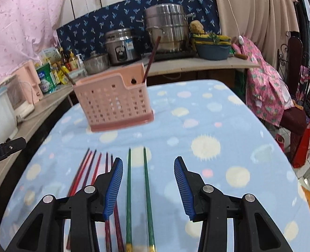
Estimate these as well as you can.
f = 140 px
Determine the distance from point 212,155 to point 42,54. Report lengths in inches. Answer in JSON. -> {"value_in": 52.0}
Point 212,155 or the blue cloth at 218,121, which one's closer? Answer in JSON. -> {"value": "point 212,155"}
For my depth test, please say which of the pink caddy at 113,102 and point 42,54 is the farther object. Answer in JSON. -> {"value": "point 42,54"}
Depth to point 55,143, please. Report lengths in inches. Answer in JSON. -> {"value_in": 15.0}
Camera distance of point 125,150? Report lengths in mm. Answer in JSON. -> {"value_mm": 311}
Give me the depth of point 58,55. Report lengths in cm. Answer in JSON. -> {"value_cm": 100.1}
